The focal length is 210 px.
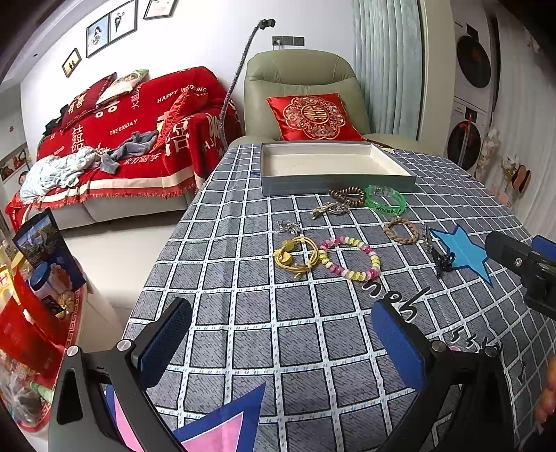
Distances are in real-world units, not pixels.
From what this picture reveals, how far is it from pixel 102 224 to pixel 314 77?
6.150ft

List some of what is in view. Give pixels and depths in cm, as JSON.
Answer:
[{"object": "red-covered sofa", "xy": [152, 116], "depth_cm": 120.5}]

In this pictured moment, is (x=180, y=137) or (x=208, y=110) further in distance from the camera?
(x=208, y=110)

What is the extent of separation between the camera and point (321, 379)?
0.14 meters

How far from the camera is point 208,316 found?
18.7cm

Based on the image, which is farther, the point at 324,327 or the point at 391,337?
the point at 324,327

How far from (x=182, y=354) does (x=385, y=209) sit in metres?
0.32

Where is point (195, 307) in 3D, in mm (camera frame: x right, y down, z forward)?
(-86, 70, 196)

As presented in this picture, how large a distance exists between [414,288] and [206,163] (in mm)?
945

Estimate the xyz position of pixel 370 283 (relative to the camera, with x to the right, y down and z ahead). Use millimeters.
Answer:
(94, 48, 207)

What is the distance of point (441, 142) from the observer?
39.35 inches

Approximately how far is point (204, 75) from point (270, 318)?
1701 millimetres

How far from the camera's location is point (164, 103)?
1.18 meters

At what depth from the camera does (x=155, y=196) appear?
0.99m

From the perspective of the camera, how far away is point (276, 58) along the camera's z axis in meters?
0.96

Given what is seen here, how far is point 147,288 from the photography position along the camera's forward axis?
0.21m

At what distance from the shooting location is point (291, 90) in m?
1.05

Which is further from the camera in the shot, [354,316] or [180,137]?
[180,137]
